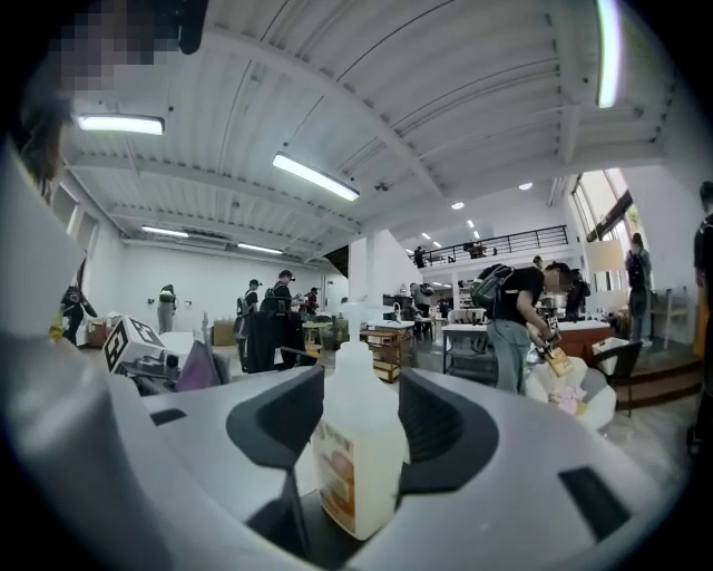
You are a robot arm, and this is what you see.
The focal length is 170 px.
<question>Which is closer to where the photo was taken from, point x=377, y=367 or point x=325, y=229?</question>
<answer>Point x=377, y=367</answer>
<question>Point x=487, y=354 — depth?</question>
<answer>Around 1.85 meters</answer>
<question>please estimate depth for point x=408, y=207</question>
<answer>Around 2.89 meters</answer>
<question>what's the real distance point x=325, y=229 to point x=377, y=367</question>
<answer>Around 3.35 meters</answer>
